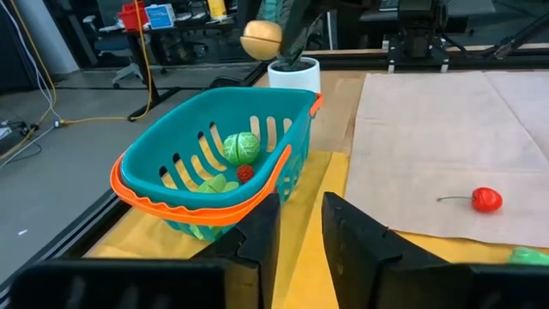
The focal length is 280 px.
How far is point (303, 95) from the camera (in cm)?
35.5
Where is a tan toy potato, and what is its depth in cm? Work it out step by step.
Position in the image: (261, 39)
Opposite edges: (242, 36), (280, 44)
Apparent size = sqrt((280 - 242)**2 + (44 - 36)**2) = 39 px
True size ~ 4.0 cm
Distance = focal length * true size / apparent size = 280 * 4.0 / 39 = 28.7 cm
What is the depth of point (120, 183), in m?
0.252
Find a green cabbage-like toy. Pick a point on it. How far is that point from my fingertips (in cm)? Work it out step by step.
Where the fingertips would meet: pixel (302, 205), depth ~ 11.0 cm
Green cabbage-like toy: pixel (242, 147), depth ~ 37.3 cm
Ahead = object depth - fingertip depth = 37.3 - 11.0 = 26.3 cm
Right of the fingertips ~ -5.7 cm
Down from the fingertips ~ -3.2 cm
Distance = sqrt(ahead**2 + right**2 + down**2) = sqrt(26.3**2 + (-5.7)**2 + (-3.2)**2) = 27.1 cm
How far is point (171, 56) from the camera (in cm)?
366.7
